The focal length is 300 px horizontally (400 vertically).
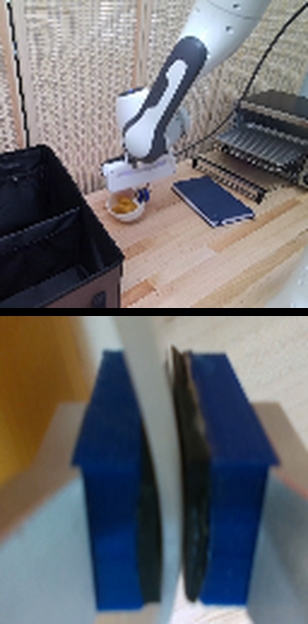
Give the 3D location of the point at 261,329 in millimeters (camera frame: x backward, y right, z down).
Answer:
(-131, 47, -46)

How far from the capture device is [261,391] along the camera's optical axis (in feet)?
0.474

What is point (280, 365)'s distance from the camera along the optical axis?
0.459ft

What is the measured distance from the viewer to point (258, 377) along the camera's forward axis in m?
0.141

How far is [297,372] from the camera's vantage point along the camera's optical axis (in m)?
0.143

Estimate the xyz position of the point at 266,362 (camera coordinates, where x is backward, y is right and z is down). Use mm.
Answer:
(-139, 52, -37)

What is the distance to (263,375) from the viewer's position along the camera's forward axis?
0.141 m

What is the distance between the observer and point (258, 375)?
0.140 meters

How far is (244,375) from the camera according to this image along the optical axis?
14.0 centimetres

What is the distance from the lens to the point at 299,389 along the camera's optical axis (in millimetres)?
147

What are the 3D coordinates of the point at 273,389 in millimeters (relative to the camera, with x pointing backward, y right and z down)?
(-145, 57, -29)

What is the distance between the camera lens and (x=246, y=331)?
0.131 m
